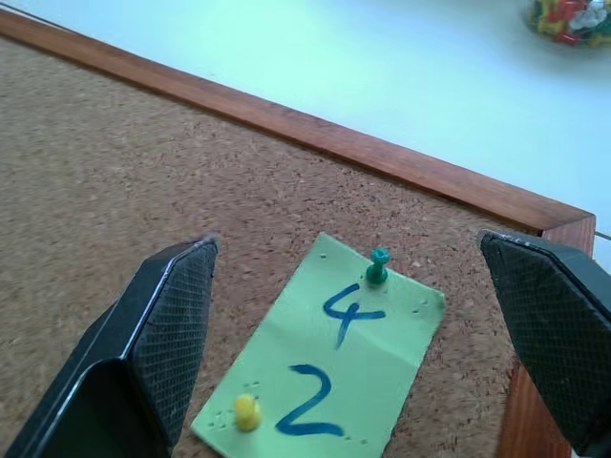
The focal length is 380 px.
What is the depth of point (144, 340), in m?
0.062
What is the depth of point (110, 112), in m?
0.181
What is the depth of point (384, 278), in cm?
13.4
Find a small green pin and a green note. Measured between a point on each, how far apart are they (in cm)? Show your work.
Small green pin: pixel (376, 276), depth ≈ 13.3 cm
Green note: pixel (355, 374), depth ≈ 11.7 cm
Difference across the image ≈ 3.0 cm
Depth difference = 13.3 - 11.7 = 1.6 cm
Total distance = √(difference across the image² + depth difference²) = √(3.0² + 1.6²) = 3.4 cm
